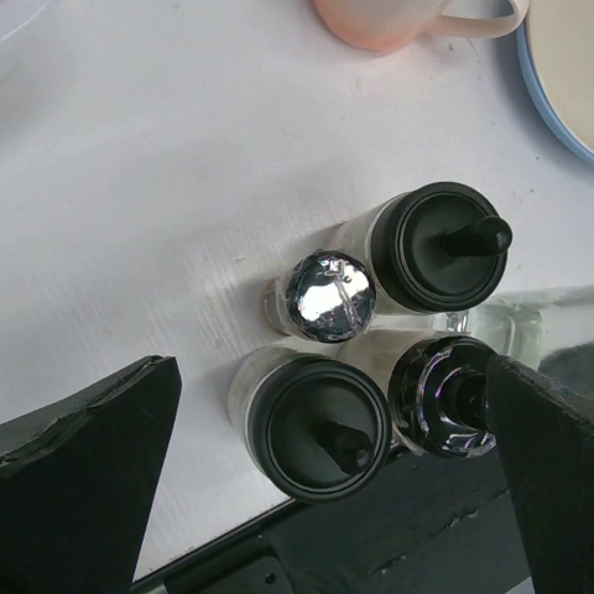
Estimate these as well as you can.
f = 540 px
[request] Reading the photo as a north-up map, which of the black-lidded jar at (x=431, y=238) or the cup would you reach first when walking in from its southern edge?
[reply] The black-lidded jar.
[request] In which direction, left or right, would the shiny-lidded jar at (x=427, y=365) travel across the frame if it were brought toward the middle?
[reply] Left.
